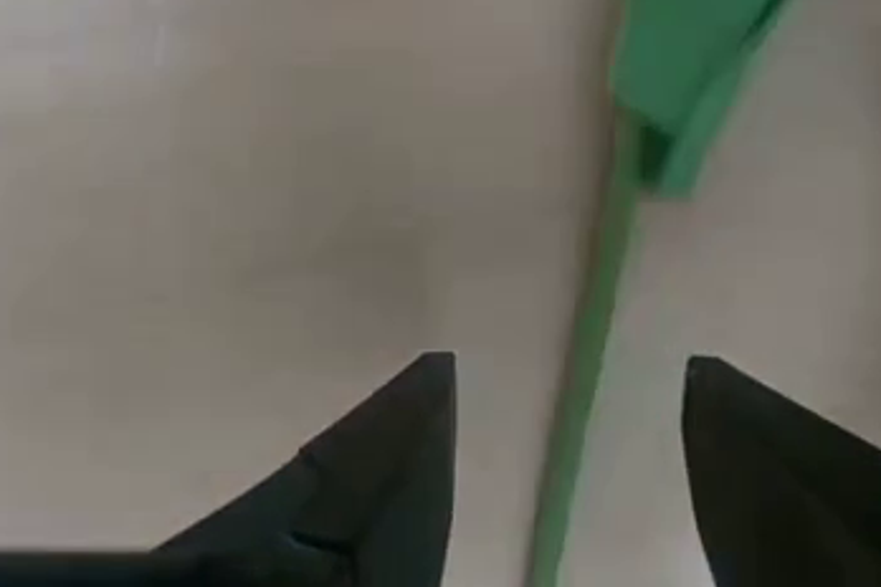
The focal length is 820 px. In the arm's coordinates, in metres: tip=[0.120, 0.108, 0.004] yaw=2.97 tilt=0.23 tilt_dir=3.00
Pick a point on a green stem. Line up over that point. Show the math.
Green stem: pixel (575, 390)
Where the gripper would land: (537, 328)
Error right in the picture ≈ 0.006 m
Error up in the picture ≈ -0.011 m
Picture right, in the arm's axes = (cos(yaw), sin(yaw)) = (cos(2.97), sin(2.97)) = (-0.985, 0.171)
Picture up, in the arm's axes = (-sin(yaw), cos(yaw)) = (-0.171, -0.985)
Move = error right × picture right + error up × picture up = 0.006 × (-0.985, 0.171) + (-0.011) × (-0.171, -0.985) = (-0.004, 0.012) m
New position = tip + move = (0.120, 0.108) + (-0.004, 0.012) = (0.116, 0.120) m
Length of the move = √((-0.004)² + 0.012²) = 0.013 m
Lined up before the move (within 0.02 m)? 0.013 < 0.02, so yes
